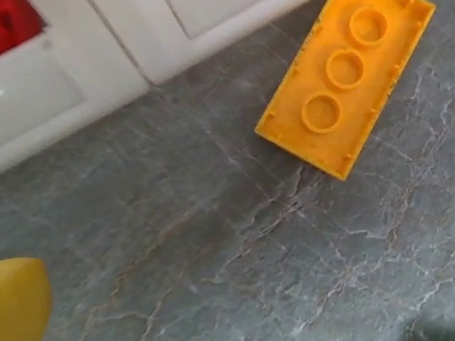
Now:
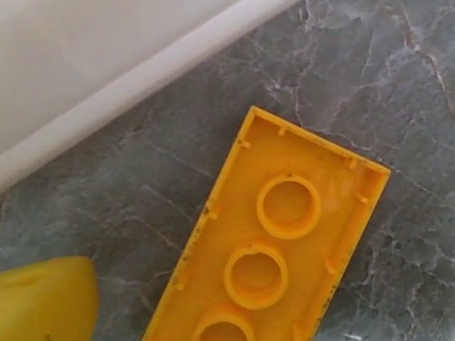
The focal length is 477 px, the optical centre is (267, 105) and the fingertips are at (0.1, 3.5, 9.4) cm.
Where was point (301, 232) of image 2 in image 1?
[376, 42]
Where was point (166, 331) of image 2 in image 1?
[286, 99]
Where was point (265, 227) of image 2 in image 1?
[354, 37]
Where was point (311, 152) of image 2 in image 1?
out of view
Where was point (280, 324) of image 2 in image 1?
[359, 103]
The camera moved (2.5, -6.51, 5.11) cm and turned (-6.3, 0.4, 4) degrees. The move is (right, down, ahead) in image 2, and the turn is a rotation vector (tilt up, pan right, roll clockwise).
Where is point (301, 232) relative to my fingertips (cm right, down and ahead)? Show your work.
Match in image 1: (376, 42)
Lens distortion: small
Corrected for the turn = (376, 42) rotated by (6.3, -0.4, -4) degrees = (368, -20)
Shift in y = -20 - 232 = -252 px
Pixels from centre = -20 - 105 = -125 px
Depth = (focal length · move down - pixels from centre · move ahead) / shift = (477 · (-6.51) - (-125) · 5.11) / (-252) = (-3105.27 - (-638.75)) / (-252) = -2466.52 / (-252) = 9.8 cm
Right of the camera = (x - centre x) · depth / focal length = (301 - 267) · 9.8 / 477 = 0.7 cm
Down from the camera = (y - centre y) · depth / focal length = (232 - 105) · 9.8 / 477 = 2.6 cm
From the fingertips = (right, down, depth) - fingertips = (0.7, 2.6, 9.8) - (0.1, 3.5, 9.4) = (0.6, -0.9, 0.4) cm
Would closing now pinch that exact spot? maybe
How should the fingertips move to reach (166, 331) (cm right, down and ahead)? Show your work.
Match in image 1: (286, 99)
Lens distortion: small
Corrected for the turn = (286, 99) rotated by (6.3, -0.4, -4) degrees = (280, 45)
Shift in y = 45 - 331 = -286 px
Pixels from centre = 45 - 105 = -60 px
Depth = (focal length · move down - pixels from centre · move ahead) / shift = (477 · (-6.51) - (-60) · 5.11) / (-286) = (-3105.27 - (-306.6)) / (-286) = -2798.67 / (-286) = 9.8 cm
Right of the camera = (x - centre x) · depth / focal length = (166 - 267) · 9.8 / 477 = -2.1 cm
Down from the camera = (y - centre y) · depth / focal length = (331 - 105) · 9.8 / 477 = 4.6 cm
From the fingertips = (right, down, depth) - fingertips = (-2.1, 4.6, 9.8) - (0.1, 3.5, 9.4) = (-2.2, 1.1, 0.4) cm
Would closing now pinch that exact spot? maybe
